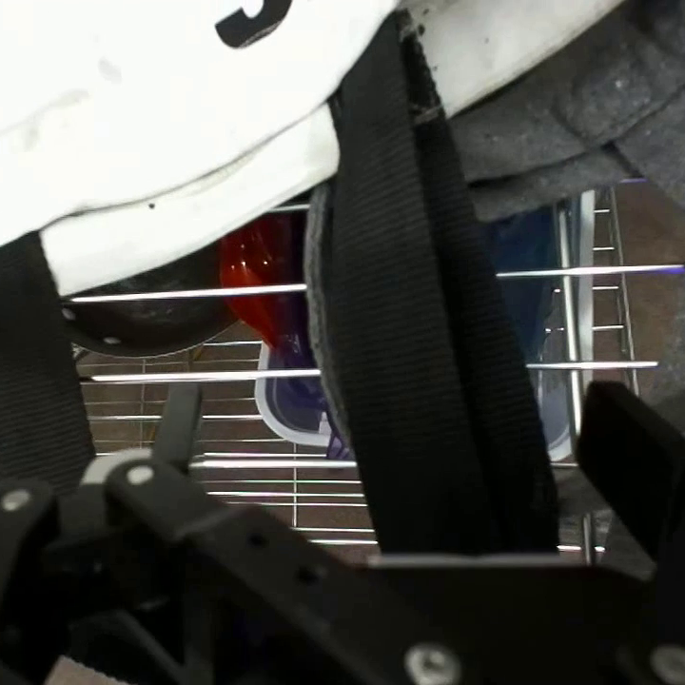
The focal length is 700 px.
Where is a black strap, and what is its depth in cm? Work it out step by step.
Position in the image: (424, 345)
Edges: (326, 321), (495, 277)
Size in pixels = sqrt((495 - 326)**2 + (321 - 277)**2) = 175 px
Real size ~ 4.5 cm
Depth = focal length * real size / size in pixels = 700 * 4.5 / 175 = 18.0 cm
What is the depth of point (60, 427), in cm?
23.2
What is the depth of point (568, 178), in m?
0.21
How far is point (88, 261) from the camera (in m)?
0.26
